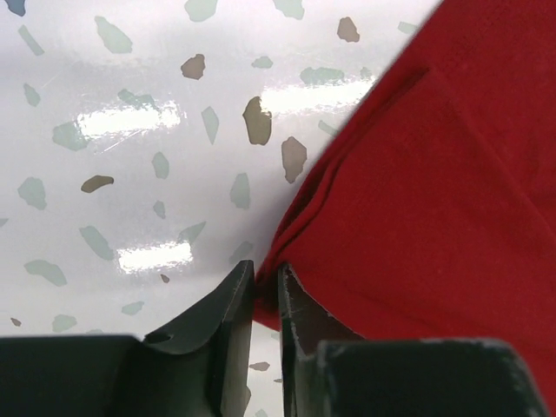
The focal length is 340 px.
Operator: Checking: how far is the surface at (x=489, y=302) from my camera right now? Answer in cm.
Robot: 19.3 centimeters.
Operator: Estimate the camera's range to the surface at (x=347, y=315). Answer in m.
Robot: 0.180 meters.
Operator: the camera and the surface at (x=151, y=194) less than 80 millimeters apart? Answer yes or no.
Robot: No.
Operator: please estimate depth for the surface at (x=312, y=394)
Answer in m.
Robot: 0.043 meters.
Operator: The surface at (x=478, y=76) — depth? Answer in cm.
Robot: 15.6 centimeters.
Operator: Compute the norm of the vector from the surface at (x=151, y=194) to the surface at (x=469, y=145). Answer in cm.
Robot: 15.1 centimeters.
